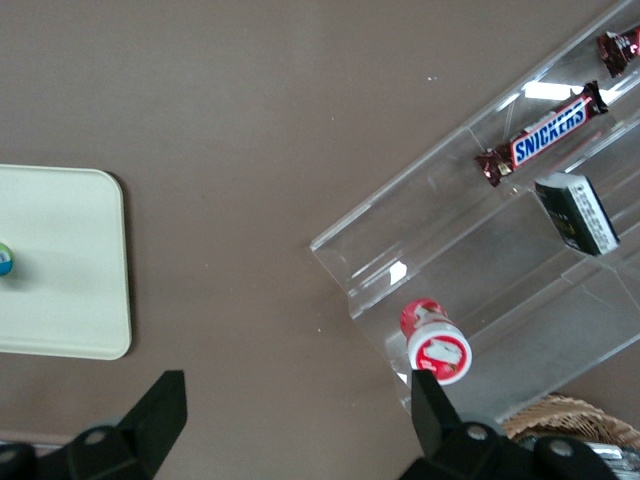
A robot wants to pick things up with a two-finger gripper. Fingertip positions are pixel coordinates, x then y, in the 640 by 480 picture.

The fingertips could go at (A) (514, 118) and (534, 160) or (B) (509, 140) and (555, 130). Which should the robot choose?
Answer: A

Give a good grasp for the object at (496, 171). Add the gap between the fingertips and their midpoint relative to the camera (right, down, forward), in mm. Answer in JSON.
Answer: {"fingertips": [[520, 116], [543, 154]], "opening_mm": 52, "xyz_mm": [238, -121, 439]}

